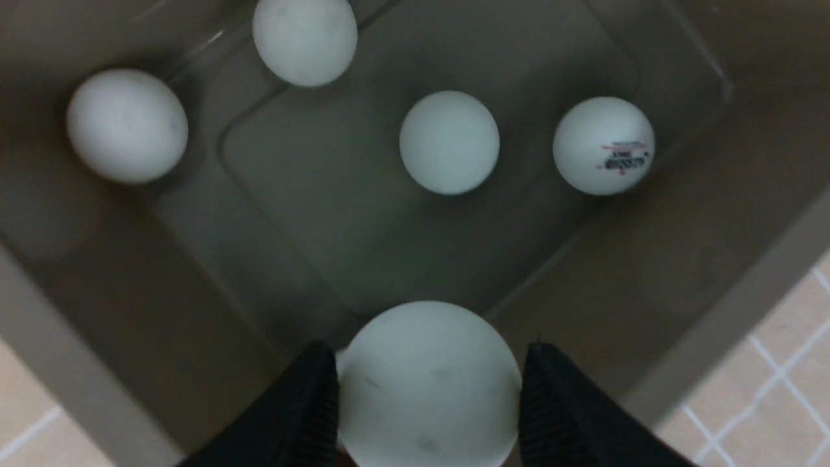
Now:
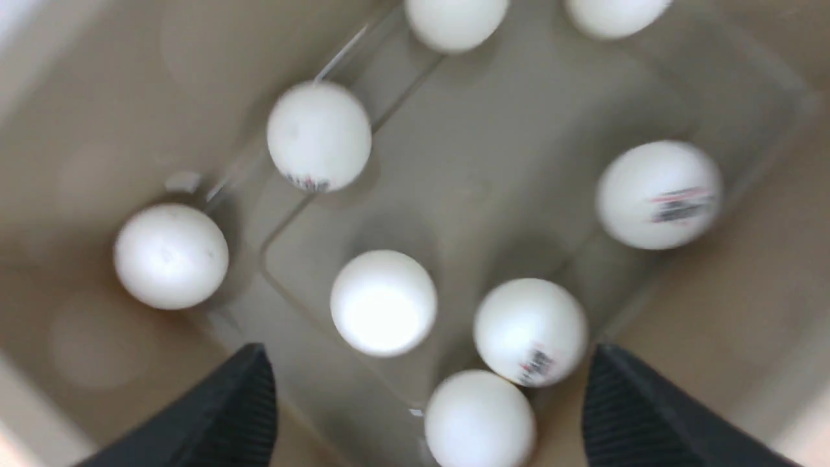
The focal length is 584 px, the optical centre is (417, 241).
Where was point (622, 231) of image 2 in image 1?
[570, 172]
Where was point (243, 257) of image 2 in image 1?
[198, 140]
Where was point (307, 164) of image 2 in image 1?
[289, 51]
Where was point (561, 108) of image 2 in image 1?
[527, 51]
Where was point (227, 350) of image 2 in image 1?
[170, 234]
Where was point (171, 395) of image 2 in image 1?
[124, 265]
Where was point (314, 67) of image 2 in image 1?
out of view
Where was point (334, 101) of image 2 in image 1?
out of view
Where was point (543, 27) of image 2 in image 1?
out of view
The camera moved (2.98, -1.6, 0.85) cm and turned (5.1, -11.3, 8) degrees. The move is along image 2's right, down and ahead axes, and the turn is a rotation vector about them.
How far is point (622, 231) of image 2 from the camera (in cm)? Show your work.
In image 1: (570, 172)
Lens distortion: small
With the camera's turn undone = (570, 172) rotated by (-5.1, 11.3, -8) degrees = (691, 191)
Parallax in x = 691 − 622 = 69 px
Pixels from centre = 691 − 417 = 274 px
Depth = (focal length × move right − pixels from centre × move ahead) / parallax = (584 × 2.98 − 274 × 0.85) / 69 = (1740.32 − 232.9) / 69 = 1507.42 / 69 = 21.8 cm
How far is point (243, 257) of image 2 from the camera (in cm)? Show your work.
In image 1: (198, 140)
Lens distortion: small
With the camera's turn undone = (198, 140) rotated by (-5.1, 11.3, -8) degrees = (315, 218)
Parallax in x = 315 − 243 = 72 px
Pixels from centre = 315 − 417 = -102 px
Depth = (focal length × move right − pixels from centre × move ahead) / parallax = (584 × 2.98 − (-102) × 0.85) / 72 = (1740.32 − (-86.7)) / 72 = 1827.02 / 72 = 25.4 cm
